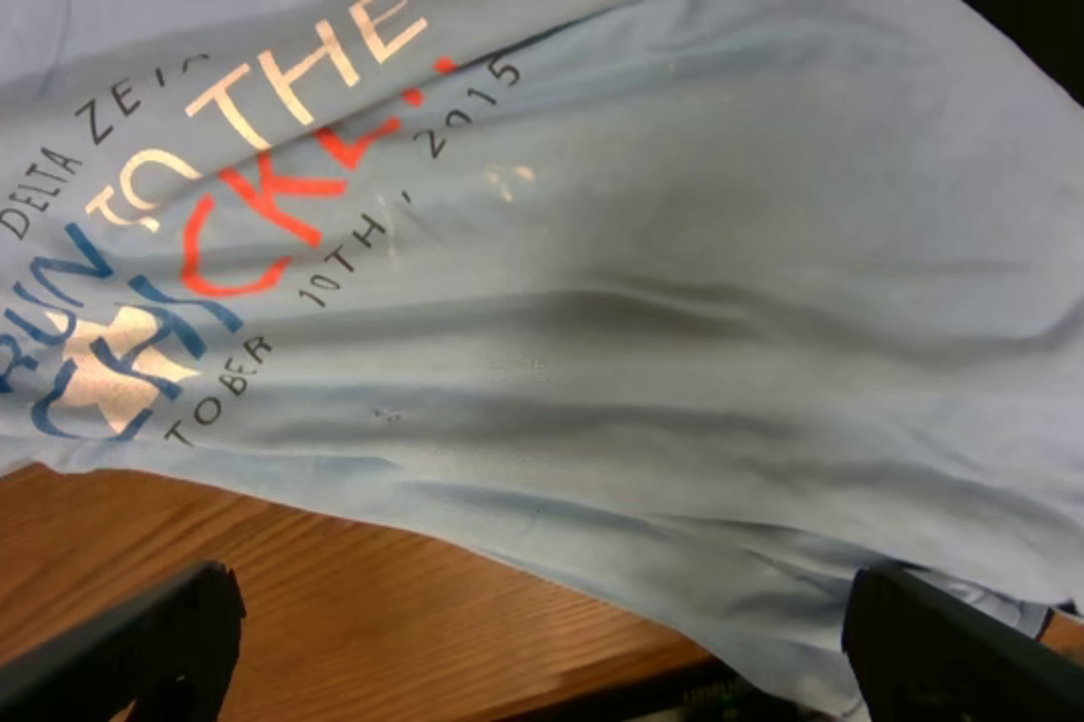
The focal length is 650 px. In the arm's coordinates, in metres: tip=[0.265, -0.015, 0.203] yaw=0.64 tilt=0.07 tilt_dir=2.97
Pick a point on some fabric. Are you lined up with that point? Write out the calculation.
Fabric: pixel (661, 293)
Spot straight below the gripper: (567, 261)
Offset right in the image ≈ 0.043 m
Offset up in the image ≈ -0.013 m
Image right, in the arm's axes = (cos(yaw), sin(yaw)) = (cos(0.64), sin(0.64)) = (0.802, 0.597)
Image up, in the arm's axes = (-sin(yaw), cos(yaw)) = (-0.597, 0.802)
Move = offset right × image right + offset up × image up = 0.043 × (0.802, 0.597) + (-0.013) × (-0.597, 0.802) = (0.042, 0.015) m
Goal = tip + move = (0.265, -0.015) + (0.042, 0.015) = (0.307, 0.000) m
Distance to move = √(0.042² + 0.015²) = 0.045 m
Lined up (within 0.02 m)? 0.045 ≥ 0.02, so no
